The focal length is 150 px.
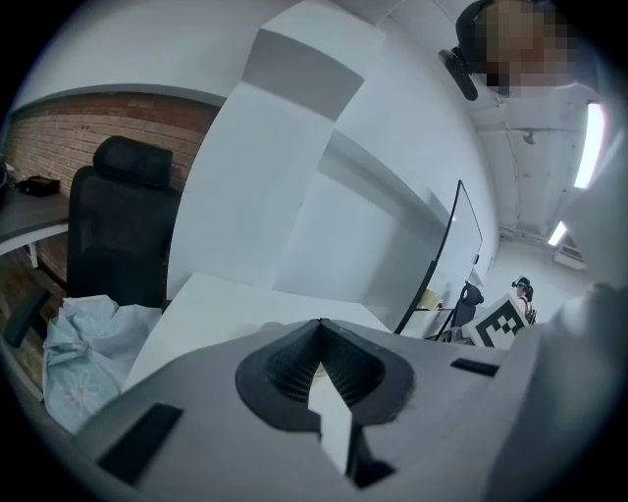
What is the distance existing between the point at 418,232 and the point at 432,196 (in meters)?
0.331

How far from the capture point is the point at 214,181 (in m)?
0.405

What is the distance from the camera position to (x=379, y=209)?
0.861 metres

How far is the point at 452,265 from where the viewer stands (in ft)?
2.933

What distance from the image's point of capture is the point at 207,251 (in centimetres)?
45.2

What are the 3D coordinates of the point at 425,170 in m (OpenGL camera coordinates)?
(0.688, 0.498, -0.743)

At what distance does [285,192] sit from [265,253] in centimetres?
22.9

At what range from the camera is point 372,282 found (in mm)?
1014

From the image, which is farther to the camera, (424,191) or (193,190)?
(424,191)

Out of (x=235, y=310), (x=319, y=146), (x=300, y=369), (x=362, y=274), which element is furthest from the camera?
(x=362, y=274)

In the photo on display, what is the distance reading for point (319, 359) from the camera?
96 millimetres

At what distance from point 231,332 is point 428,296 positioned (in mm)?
970

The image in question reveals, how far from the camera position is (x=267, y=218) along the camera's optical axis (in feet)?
1.624

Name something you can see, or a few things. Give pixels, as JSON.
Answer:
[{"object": "black chair", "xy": [122, 230]}]

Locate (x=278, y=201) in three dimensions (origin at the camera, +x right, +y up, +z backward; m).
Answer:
(-0.130, 0.166, -0.493)

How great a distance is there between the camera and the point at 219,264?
47.6cm

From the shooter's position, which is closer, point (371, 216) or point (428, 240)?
point (371, 216)

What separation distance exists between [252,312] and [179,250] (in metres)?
0.347
